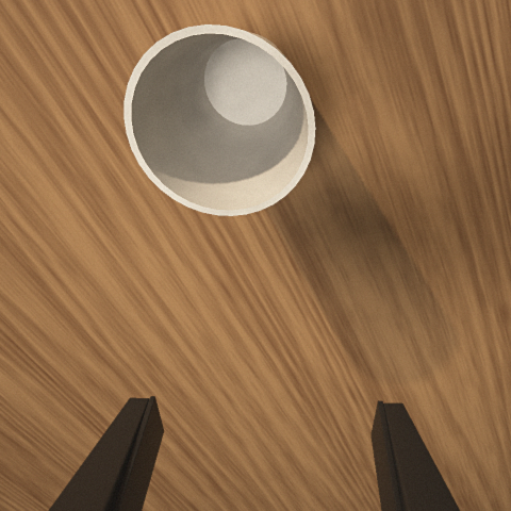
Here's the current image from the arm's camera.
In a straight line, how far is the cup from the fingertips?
around 215 millimeters
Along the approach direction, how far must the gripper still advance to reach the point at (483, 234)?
around 217 millimeters
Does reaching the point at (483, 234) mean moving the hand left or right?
right
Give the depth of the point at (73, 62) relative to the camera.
around 267 millimeters
